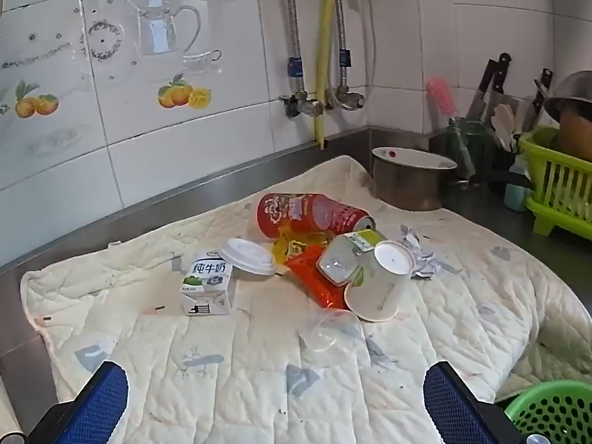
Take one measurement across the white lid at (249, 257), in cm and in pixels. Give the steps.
True size ≈ 8.2 cm
Edges: (219, 247), (274, 265)
Size in the image = √((274 - 219)² + (265 - 247)²) = 58 px
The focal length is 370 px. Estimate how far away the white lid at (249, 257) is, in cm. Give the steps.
Distance = focal length × true size / size in the image = 370 × 8.2 / 58 = 52.3 cm
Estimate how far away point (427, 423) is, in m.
0.309
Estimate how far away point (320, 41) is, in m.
0.642
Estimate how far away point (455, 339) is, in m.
0.395
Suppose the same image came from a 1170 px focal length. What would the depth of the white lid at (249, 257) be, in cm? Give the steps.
Distance = focal length × true size / size in the image = 1170 × 8.2 / 58 = 165.4 cm
